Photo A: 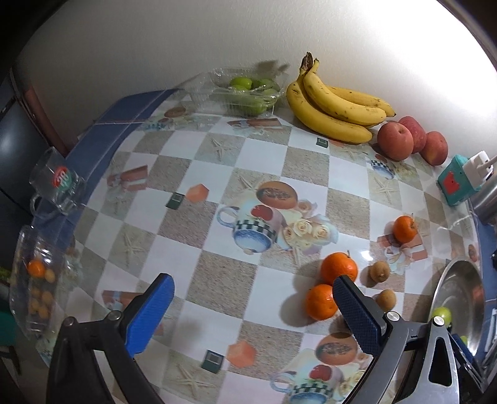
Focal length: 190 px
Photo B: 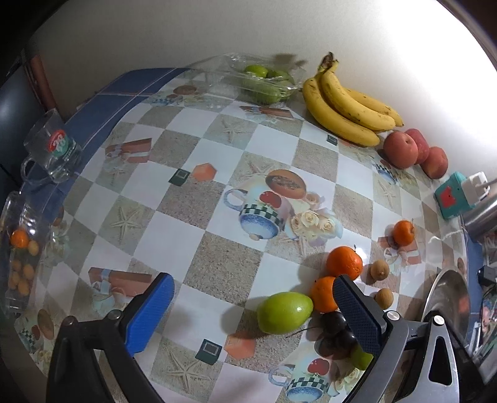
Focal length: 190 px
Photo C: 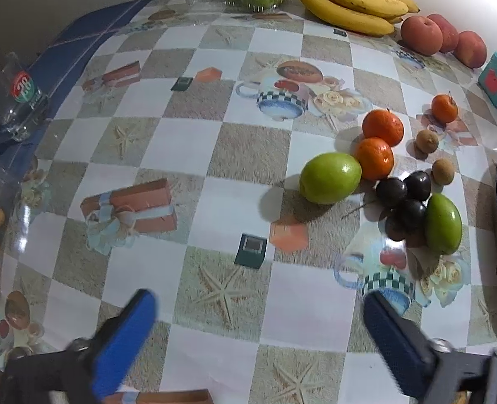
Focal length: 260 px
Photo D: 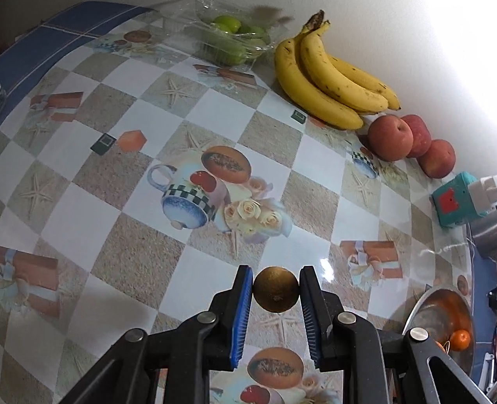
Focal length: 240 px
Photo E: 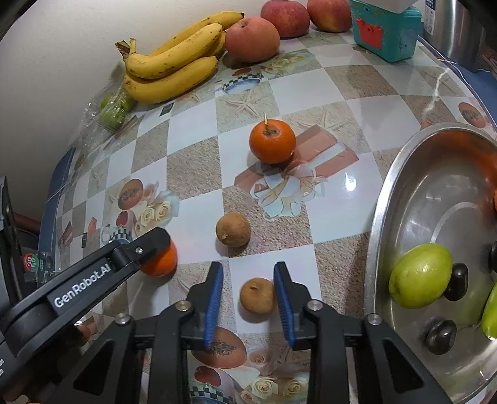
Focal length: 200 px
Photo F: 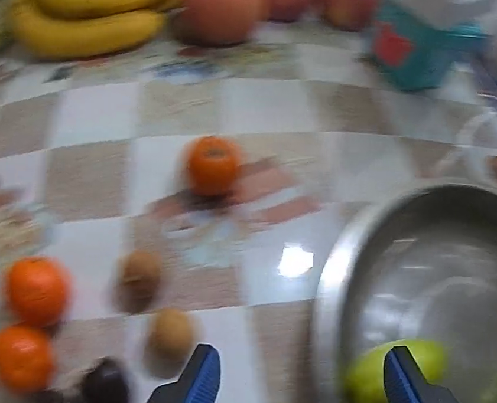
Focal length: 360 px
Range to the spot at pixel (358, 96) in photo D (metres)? It's about 0.281 m away.
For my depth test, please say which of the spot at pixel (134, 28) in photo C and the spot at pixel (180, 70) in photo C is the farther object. The spot at pixel (134, 28) in photo C lies farther out.
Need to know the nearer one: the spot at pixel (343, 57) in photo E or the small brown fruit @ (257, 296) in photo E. The small brown fruit @ (257, 296) in photo E is closer to the camera.
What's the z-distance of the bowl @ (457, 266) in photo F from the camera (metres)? Estimated at 0.212 m.
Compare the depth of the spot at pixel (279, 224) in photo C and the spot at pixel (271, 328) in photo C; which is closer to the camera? The spot at pixel (271, 328) in photo C is nearer.
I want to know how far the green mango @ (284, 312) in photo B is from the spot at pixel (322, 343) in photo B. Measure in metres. ~0.074 m
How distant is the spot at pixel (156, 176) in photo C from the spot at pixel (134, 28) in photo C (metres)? My estimate is 0.323 m.
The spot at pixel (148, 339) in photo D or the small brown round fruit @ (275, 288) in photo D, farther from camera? The small brown round fruit @ (275, 288) in photo D sits farther back.
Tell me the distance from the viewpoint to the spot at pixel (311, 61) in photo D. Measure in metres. It's 0.274 m away.
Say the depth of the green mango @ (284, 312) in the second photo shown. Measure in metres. I'd say 0.141 m.
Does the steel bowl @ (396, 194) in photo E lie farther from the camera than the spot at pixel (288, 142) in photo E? No
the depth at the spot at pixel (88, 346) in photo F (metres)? Estimated at 0.168 m.
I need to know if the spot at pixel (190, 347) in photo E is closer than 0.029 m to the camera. No
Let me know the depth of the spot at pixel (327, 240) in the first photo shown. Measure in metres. The spot at pixel (327, 240) in the first photo shown sits about 0.210 m away.
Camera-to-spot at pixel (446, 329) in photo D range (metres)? The depth is 0.230 m.
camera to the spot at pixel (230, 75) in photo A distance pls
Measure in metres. It's 0.337 m away.
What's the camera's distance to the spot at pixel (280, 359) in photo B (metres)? 0.149 m, roughly.
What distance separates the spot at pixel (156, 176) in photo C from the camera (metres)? Depth: 0.213 m.
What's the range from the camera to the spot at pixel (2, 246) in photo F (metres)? 0.193 m.
